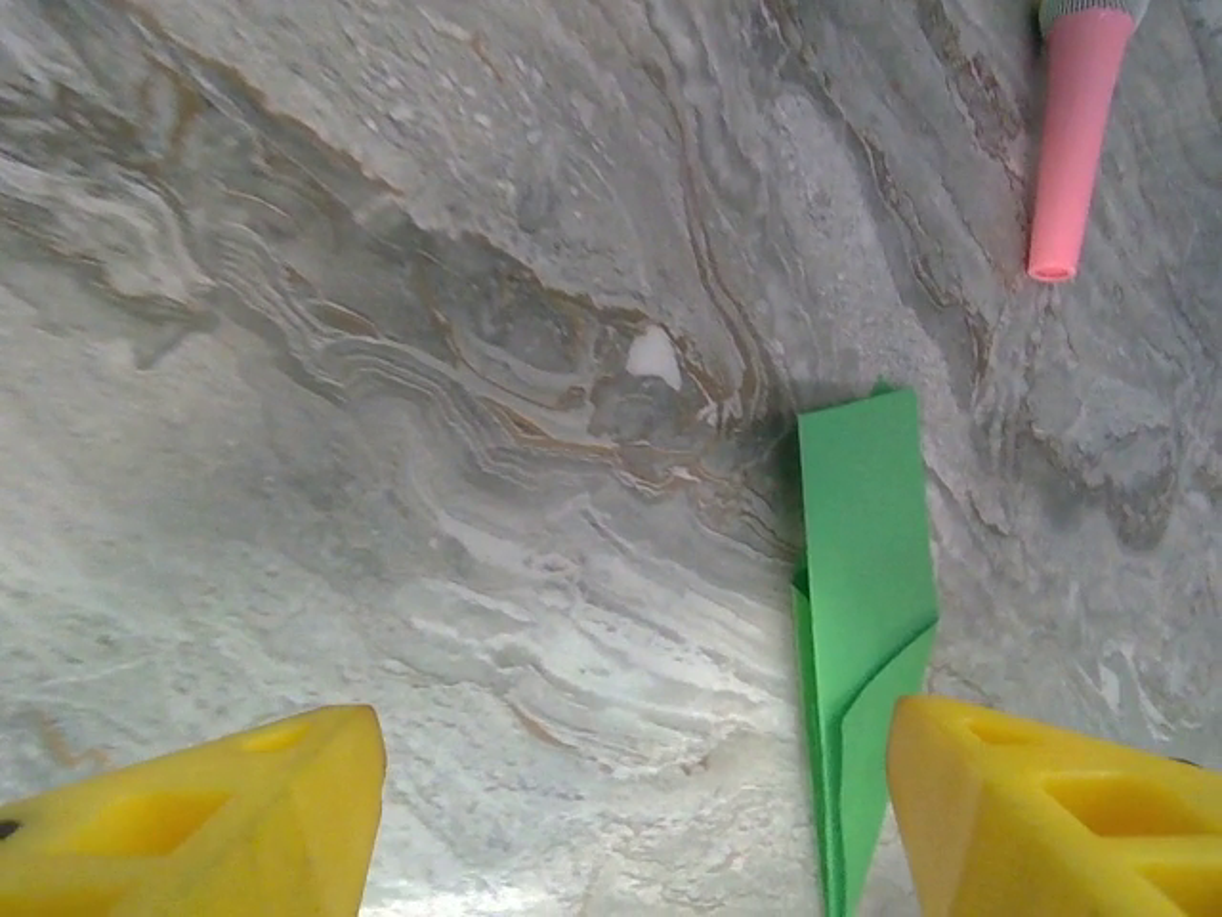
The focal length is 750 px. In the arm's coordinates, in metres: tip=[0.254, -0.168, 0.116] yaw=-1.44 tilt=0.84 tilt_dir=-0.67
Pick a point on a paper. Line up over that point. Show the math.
Paper: at (869, 574)
Where the gripper would land: (356, 645)
Offset right in the picture: about 0.185 m
Offset up in the picture: about 0.010 m
Picture right, in the arm's axes = (cos(yaw), sin(yaw)) = (cos(-1.44), sin(-1.44)) = (0.130, -0.991)
Picture up, in the arm's axes = (-sin(yaw), cos(yaw)) = (0.991, 0.130)
Move = offset right * picture right + offset up * picture up = 0.185 * (0.130, -0.991) + 0.010 * (0.991, 0.130) = (0.034, -0.182) m
New position = tip + move = (0.254, -0.168) + (0.034, -0.182) = (0.288, -0.350) m
Length of the move = sqrt(0.034^2 + (-0.182)^2) = 0.185 m
Lined up already (within 0.02 m)? 0.185 >= 0.02, so no
